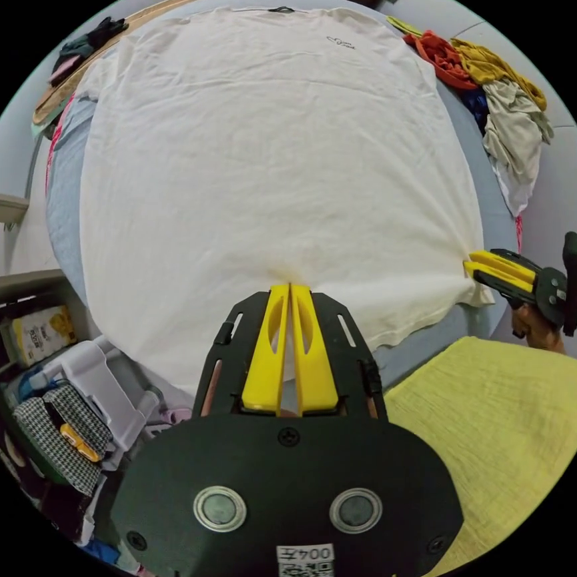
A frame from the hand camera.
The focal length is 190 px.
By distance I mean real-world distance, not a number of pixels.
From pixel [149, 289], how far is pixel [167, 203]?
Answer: 4.9 inches.
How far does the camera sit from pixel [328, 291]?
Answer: 10.6 inches.
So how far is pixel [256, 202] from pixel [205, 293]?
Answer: 5.6 inches.
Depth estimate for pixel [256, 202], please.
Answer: 9.4 inches.
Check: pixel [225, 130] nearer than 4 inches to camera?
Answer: Nope.
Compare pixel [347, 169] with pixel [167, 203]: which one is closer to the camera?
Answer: Pixel [167, 203].
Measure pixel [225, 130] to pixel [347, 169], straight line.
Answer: 7.8 inches.
